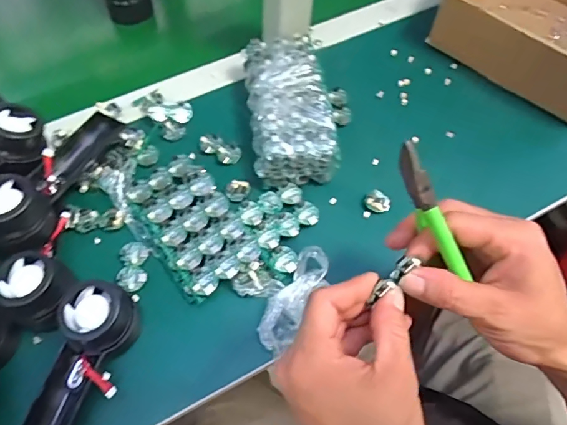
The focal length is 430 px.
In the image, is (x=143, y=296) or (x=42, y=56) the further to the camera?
(x=42, y=56)

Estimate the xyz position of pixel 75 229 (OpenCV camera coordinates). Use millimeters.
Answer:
(-200, 17, 402)

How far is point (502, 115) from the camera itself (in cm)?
49.3

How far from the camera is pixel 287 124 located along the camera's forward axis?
1.402 feet

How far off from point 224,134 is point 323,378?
0.977ft

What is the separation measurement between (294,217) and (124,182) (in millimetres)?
170

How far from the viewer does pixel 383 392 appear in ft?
0.81

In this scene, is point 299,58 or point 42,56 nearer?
point 299,58

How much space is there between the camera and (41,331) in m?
0.36

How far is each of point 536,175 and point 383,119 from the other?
236 mm

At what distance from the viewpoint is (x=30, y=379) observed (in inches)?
13.64

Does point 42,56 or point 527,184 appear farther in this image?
point 42,56

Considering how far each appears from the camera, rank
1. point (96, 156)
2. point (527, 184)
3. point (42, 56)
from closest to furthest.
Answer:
point (96, 156), point (527, 184), point (42, 56)

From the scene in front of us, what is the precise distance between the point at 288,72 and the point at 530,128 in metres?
0.29

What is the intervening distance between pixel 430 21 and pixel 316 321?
0.46 meters

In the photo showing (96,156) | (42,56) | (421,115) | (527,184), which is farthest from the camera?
(42,56)

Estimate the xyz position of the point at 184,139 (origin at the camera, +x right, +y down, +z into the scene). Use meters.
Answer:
(-0.109, -0.080, 0.464)

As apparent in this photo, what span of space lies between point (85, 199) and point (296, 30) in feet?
0.95

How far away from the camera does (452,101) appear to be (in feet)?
1.65

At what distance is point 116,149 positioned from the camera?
1.425 feet

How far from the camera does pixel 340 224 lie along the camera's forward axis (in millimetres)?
427

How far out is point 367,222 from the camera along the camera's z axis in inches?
16.99

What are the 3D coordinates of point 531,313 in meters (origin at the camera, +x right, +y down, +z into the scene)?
(0.149, 0.061, 0.268)
